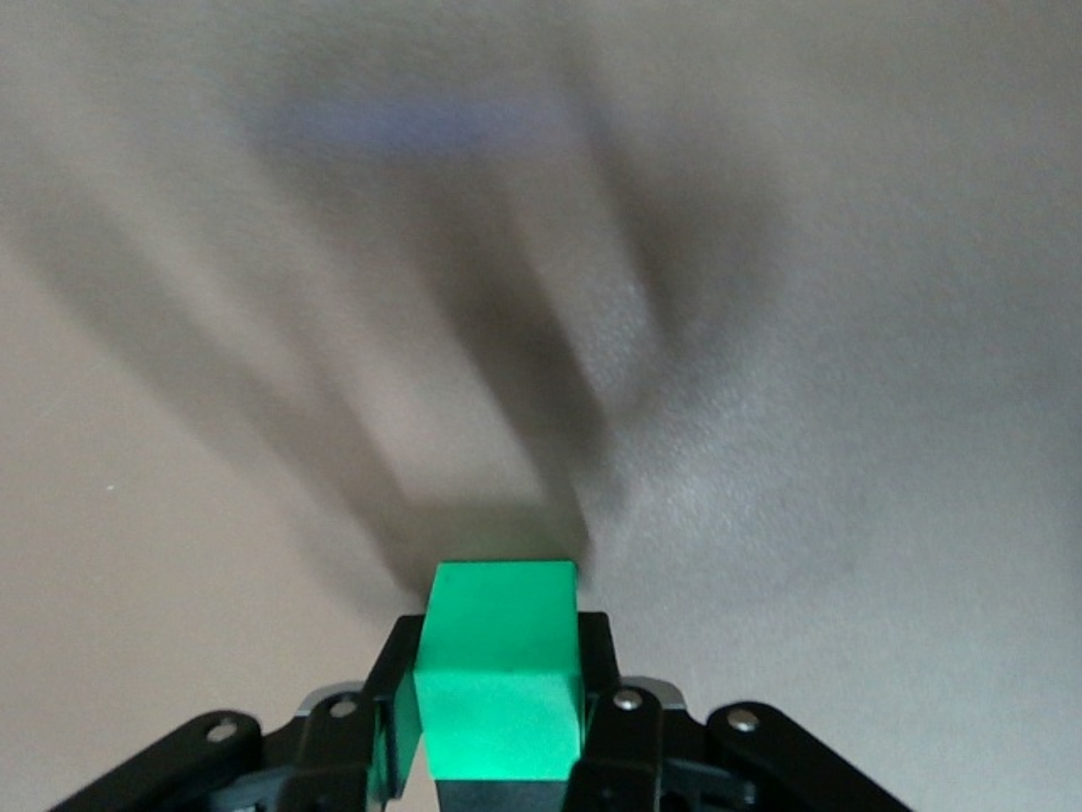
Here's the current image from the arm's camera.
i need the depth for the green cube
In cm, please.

13.5 cm

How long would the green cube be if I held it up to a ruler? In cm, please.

4.8 cm

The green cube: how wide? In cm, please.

3.4 cm

